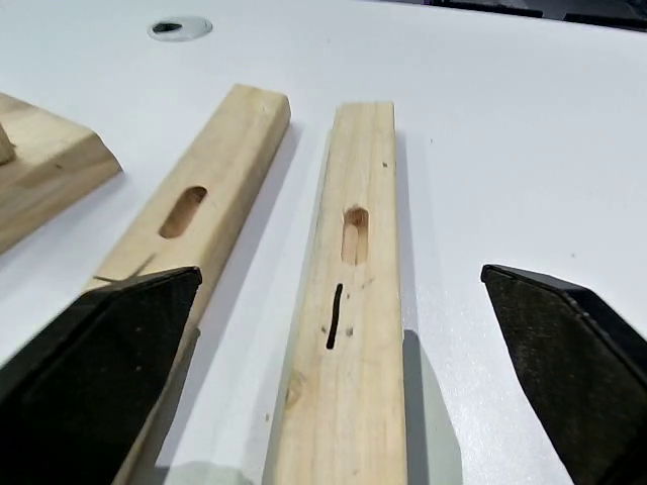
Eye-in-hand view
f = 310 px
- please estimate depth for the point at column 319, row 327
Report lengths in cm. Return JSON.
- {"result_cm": 10.7}
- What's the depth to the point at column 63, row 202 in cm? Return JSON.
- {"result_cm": 15.4}
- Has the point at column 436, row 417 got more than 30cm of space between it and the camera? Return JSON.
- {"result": false}
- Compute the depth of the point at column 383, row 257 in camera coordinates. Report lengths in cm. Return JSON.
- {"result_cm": 12.5}
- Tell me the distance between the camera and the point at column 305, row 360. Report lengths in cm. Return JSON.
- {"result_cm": 10.1}
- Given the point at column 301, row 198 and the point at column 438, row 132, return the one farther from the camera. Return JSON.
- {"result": "point at column 438, row 132"}
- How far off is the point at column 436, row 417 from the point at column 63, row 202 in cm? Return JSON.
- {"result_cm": 19.7}
